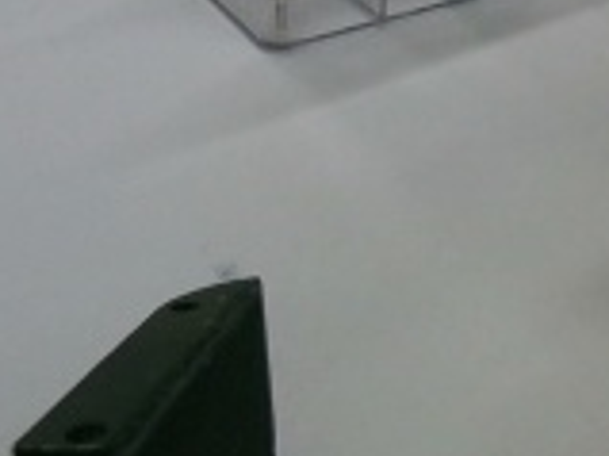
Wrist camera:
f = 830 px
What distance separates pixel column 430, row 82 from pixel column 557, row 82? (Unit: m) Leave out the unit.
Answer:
0.04
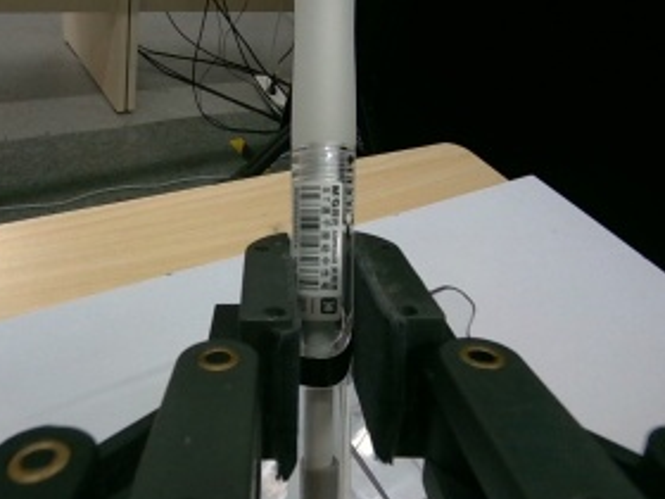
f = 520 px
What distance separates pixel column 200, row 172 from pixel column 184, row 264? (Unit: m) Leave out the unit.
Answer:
1.20
